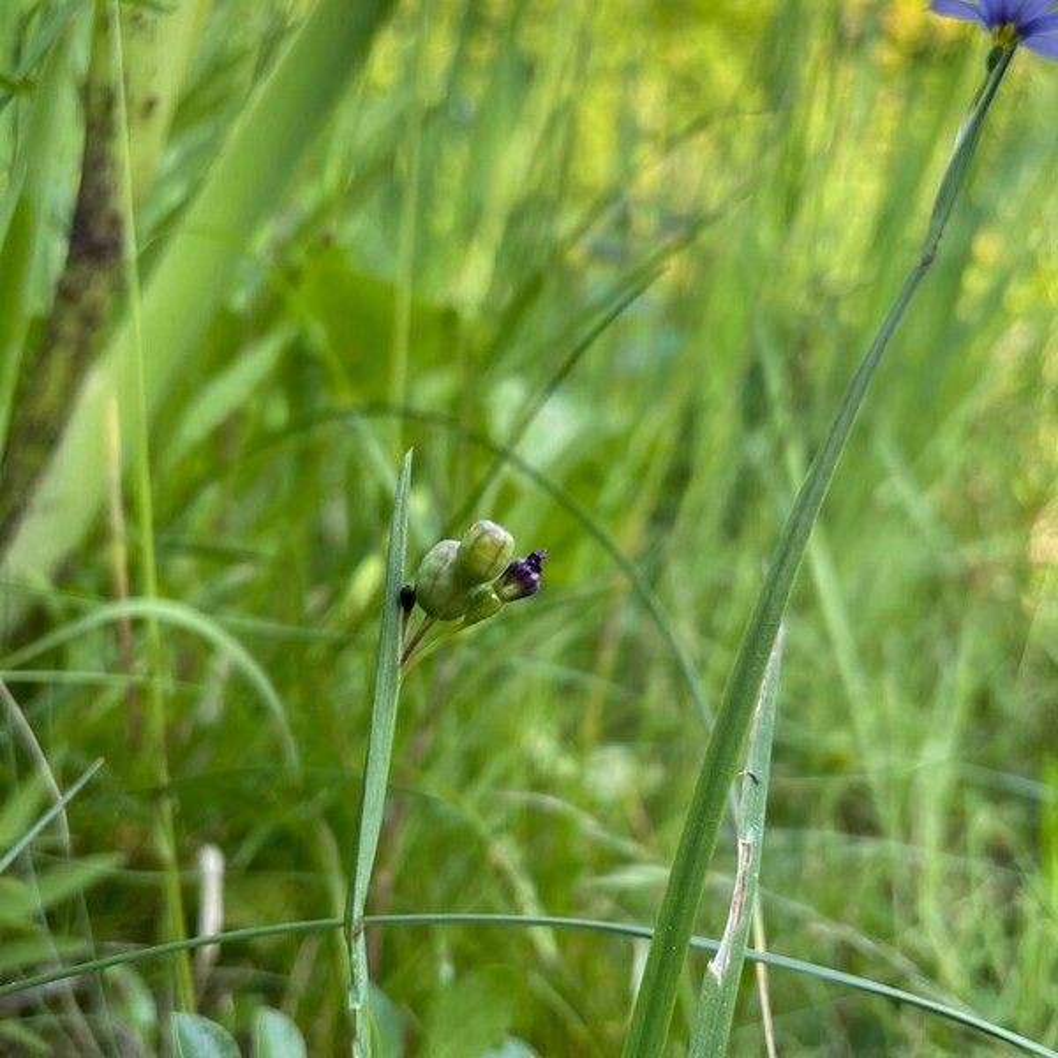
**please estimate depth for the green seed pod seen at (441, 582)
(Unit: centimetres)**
Somewhere near 15.8 cm.

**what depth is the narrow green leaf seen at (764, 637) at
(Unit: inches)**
Estimated at 5.6 in.

